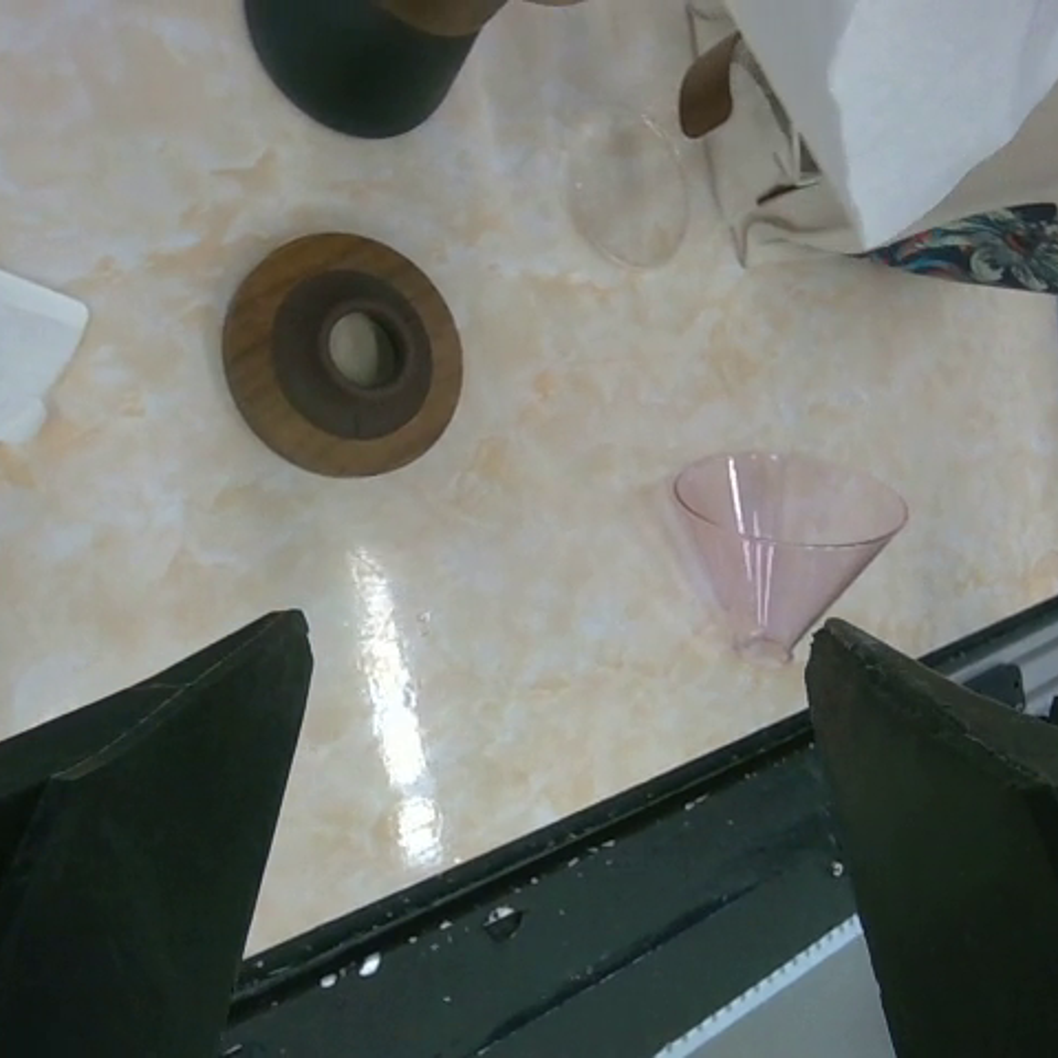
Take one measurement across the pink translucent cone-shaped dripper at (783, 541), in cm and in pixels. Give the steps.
Real size ≈ 10.4 cm
Edge pixels: (693, 465), (841, 591)
Size in the image = √((841 − 693)² + (591 − 465)²) = 194 px
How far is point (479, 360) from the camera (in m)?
0.40
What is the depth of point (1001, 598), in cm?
64.1
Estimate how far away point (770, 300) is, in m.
0.51
